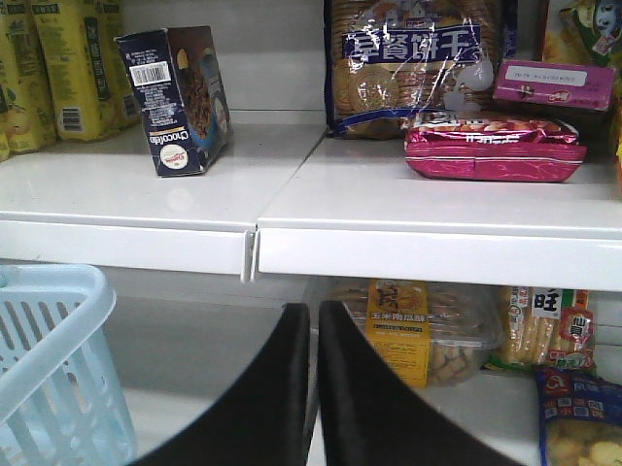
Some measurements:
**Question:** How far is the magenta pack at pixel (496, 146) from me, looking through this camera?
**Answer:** It's about 347mm away.

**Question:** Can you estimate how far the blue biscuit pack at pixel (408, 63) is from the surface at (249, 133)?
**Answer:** Close to 210mm.

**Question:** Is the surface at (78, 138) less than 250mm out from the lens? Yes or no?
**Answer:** no

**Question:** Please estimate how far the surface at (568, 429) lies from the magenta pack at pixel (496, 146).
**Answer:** I'd say 325mm.

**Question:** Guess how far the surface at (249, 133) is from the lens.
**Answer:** 595mm.

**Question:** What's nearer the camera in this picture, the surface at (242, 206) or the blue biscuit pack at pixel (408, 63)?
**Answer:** The surface at (242, 206) is closer to the camera.

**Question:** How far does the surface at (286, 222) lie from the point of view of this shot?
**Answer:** I'd estimate 309mm.

